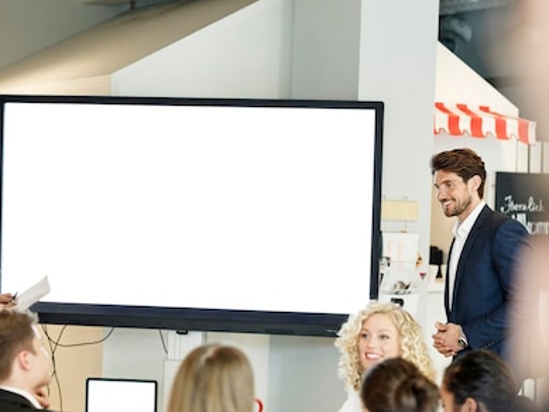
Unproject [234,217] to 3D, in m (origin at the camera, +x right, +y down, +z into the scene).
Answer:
(-0.16, 0.05, 7.49)

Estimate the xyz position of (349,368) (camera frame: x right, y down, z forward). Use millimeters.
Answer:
(235, 512, 5734)

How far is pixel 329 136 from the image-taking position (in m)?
7.40

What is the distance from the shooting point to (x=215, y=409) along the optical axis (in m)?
3.24

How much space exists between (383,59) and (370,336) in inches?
102

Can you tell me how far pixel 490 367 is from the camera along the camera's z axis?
12.7ft

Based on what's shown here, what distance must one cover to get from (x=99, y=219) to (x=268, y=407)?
1559 millimetres

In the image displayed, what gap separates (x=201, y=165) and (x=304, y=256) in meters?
0.57

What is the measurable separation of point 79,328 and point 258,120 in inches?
64.6

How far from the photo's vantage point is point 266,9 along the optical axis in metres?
8.69

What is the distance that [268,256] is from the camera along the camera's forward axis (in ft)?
24.4

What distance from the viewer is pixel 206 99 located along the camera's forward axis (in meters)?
7.50

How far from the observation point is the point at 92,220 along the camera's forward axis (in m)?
7.58

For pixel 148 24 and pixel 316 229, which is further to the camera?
pixel 148 24

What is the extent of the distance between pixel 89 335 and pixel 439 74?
10.2 feet

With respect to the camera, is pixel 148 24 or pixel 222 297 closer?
pixel 222 297

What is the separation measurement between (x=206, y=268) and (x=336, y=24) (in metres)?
1.37

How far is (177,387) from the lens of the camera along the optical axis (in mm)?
3291

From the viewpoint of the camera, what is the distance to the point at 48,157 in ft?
25.1

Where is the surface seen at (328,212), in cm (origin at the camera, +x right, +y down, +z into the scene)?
(22, 3, 739)
